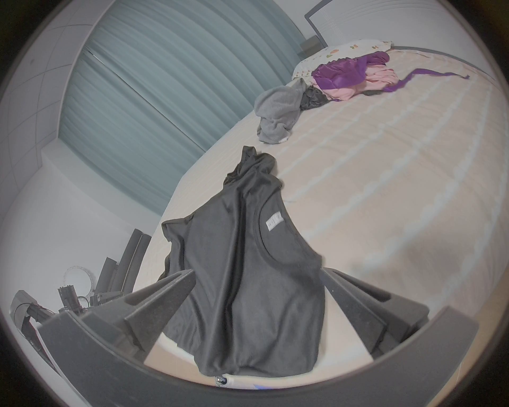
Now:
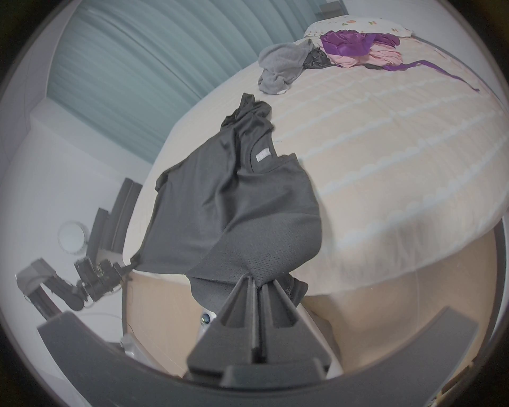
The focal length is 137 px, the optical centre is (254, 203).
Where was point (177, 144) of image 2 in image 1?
[182, 201]
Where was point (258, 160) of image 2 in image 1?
[270, 228]
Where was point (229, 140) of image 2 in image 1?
[233, 202]
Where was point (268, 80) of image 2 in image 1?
[267, 129]
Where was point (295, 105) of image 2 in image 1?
[303, 153]
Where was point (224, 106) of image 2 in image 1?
[226, 160]
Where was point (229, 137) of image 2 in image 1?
[233, 199]
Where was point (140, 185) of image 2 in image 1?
[149, 237]
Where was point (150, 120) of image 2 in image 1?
[158, 174]
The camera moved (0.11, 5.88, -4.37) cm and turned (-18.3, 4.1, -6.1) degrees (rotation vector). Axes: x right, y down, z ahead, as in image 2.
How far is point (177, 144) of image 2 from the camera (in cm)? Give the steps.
In image 1: (182, 201)
Lens distortion: too large to triangulate
Depth by eye ~ 72.8 cm
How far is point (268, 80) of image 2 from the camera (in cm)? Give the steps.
In image 1: (267, 129)
Lens distortion: too large to triangulate
Depth by eye ~ 32.5 cm
